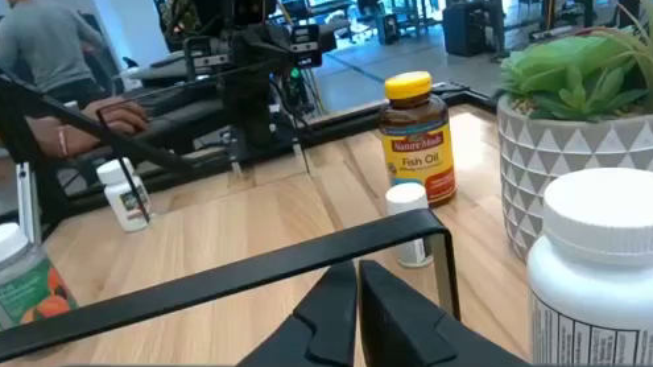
Under the rule 'ignore the white-capped medicine bottle at (614, 267) unless it is the nearer of it and the potted green plant to the lens', is the white-capped medicine bottle at (614, 267) ignored?
Answer: no
Which side of the gripper, from the camera's view, would a correct description put the white-capped medicine bottle at (614, 267) on, right or left?
Answer: right
Does the white-capped medicine bottle at (614, 267) appear somewhere other than left of the photo's centre?
Answer: yes
